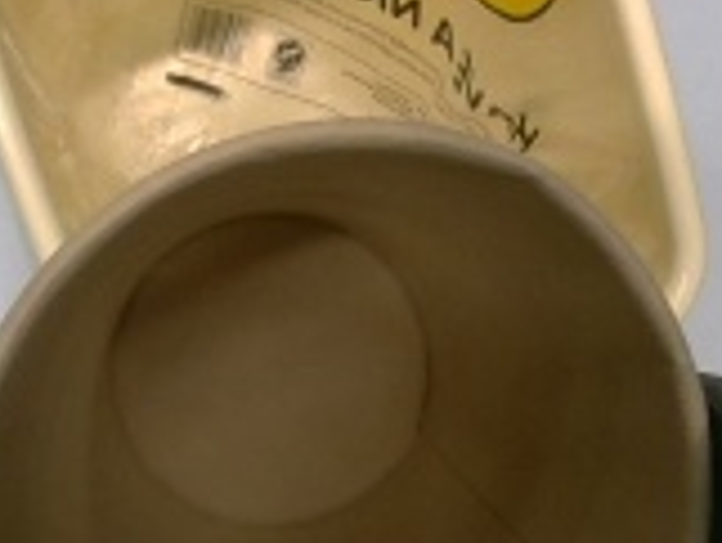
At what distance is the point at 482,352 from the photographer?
0.452 feet

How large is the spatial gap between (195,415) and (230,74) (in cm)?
22.2

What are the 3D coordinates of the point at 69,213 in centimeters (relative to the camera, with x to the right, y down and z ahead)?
(-7.5, -1.5, 24.4)

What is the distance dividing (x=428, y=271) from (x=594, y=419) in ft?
0.140

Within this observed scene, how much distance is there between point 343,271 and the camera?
15.9 cm

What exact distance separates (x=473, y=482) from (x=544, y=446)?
0.080 feet

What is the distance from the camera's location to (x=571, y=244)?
92mm

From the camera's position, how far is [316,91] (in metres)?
0.365

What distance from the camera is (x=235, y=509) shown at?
16.0 centimetres

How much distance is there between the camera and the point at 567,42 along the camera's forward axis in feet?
0.876

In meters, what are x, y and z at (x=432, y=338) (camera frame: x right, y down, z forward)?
(0.011, 0.011, 0.158)

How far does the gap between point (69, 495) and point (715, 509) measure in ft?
0.239

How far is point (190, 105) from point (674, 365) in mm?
290

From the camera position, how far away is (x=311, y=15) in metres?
0.353

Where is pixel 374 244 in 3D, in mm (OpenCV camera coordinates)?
(2, -4, 154)

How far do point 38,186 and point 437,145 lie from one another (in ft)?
0.527

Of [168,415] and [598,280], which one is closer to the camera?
[598,280]

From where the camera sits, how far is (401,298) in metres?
0.161

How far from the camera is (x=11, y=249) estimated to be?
356mm
